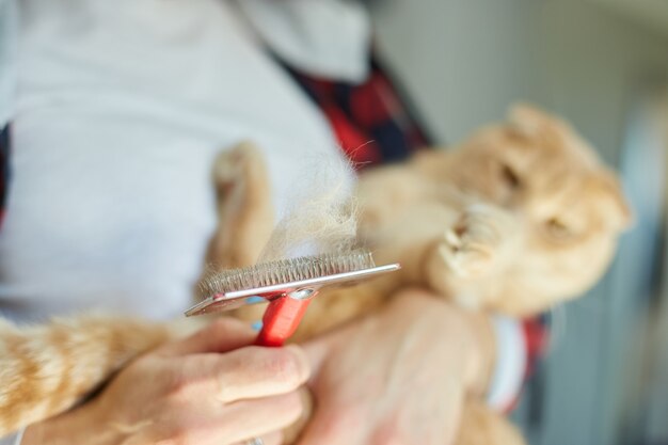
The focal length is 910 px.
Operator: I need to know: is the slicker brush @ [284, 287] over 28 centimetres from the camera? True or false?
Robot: true
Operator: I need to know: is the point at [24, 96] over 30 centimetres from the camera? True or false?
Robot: true
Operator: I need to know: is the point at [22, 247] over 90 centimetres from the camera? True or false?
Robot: false
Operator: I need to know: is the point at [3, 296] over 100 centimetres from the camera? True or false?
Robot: false
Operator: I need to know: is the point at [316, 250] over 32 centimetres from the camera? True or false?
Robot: true
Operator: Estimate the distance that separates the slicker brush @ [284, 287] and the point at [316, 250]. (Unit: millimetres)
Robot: Best guess: 31 millimetres.
